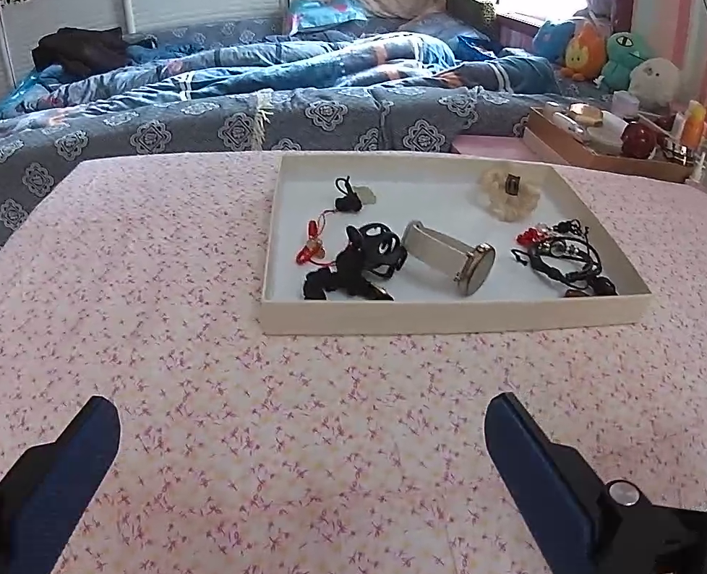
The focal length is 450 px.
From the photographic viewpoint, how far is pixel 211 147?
2.643 ft

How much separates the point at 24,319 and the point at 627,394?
49.9 centimetres

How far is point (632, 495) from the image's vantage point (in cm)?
6.9

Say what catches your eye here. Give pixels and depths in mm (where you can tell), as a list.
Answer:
- cream bead bracelet (508, 191)
- red-corded pendant (316, 241): 388 mm
- white-strapped watch (452, 261): 342 mm
- shallow cream tray (452, 316): 319 mm

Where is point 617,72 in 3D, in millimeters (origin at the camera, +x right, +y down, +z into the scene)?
(827, -632, 1074)

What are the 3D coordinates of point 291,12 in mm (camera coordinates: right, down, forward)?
(-298, -1496, 2095)

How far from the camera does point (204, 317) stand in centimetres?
33.5

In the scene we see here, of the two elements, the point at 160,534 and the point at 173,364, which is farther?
the point at 173,364

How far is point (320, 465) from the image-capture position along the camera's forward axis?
0.811 ft

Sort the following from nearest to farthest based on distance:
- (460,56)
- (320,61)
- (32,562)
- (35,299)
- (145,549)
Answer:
(32,562) < (145,549) < (35,299) < (320,61) < (460,56)

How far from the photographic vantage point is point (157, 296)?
34.5 cm

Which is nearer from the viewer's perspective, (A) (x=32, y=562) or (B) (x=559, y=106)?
(A) (x=32, y=562)

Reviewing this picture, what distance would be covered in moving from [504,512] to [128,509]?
0.709ft

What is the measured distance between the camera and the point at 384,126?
0.844m

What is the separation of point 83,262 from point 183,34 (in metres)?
2.308

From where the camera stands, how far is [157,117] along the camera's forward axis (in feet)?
2.558

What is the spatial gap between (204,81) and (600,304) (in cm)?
143.6

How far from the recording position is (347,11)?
81.23 inches
